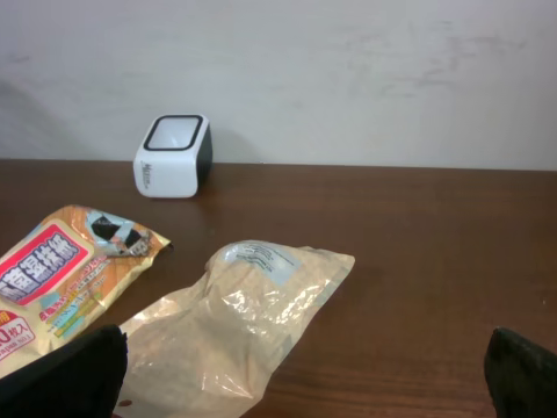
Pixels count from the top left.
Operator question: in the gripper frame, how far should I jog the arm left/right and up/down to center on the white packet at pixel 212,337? Left: 7.1 centimetres; down: 13.8 centimetres
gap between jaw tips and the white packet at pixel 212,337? 21.4 centimetres
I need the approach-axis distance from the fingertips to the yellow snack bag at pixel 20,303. 16.8 centimetres
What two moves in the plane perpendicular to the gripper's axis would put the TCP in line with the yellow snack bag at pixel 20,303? Left: 23.1 centimetres; down: 12.5 centimetres
